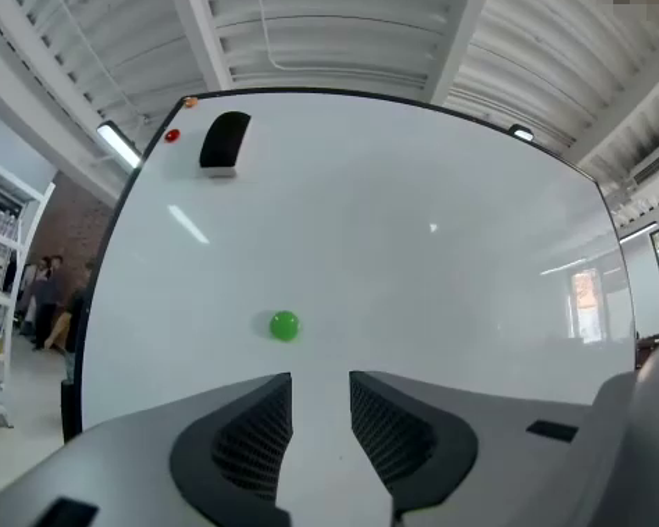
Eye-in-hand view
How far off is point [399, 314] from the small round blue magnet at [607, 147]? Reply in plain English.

This photo doesn't show any small round blue magnet.

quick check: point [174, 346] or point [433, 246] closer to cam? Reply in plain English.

That would be point [174, 346].

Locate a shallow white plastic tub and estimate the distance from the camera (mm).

I'd need a view that shows the shallow white plastic tub, and this one doesn't.

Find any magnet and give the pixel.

[285, 326]

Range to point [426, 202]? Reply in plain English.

The depth is 267mm.

